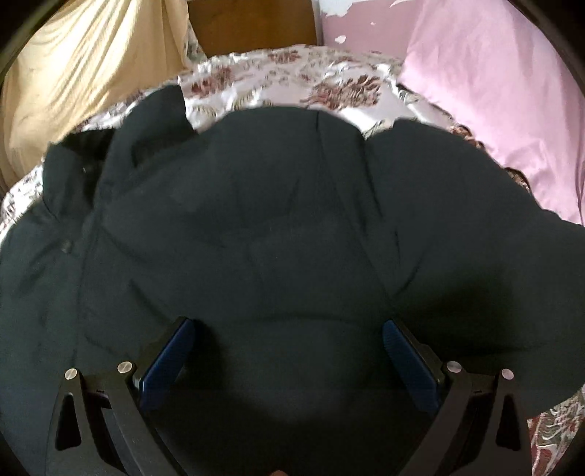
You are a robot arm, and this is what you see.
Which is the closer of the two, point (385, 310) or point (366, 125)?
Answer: point (385, 310)
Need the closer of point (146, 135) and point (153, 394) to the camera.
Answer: point (153, 394)
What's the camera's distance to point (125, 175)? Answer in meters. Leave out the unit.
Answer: 0.149
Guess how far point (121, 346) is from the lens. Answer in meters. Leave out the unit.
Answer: 0.101
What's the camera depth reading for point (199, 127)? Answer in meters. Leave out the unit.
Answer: 0.261
